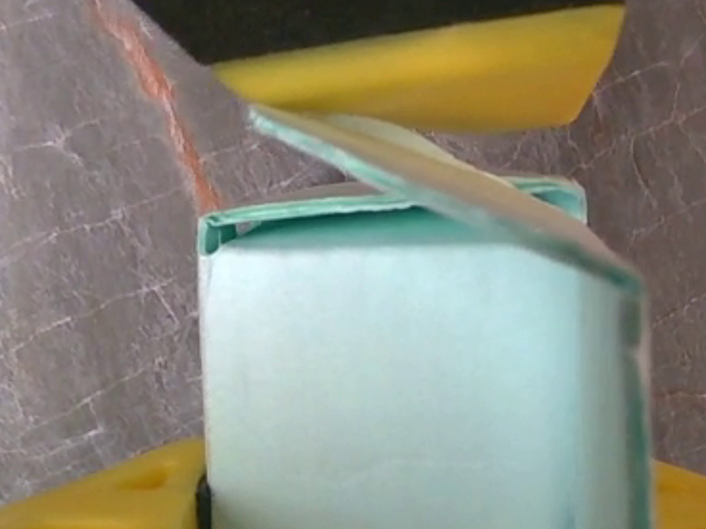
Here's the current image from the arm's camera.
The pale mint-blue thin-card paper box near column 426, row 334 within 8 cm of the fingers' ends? Yes
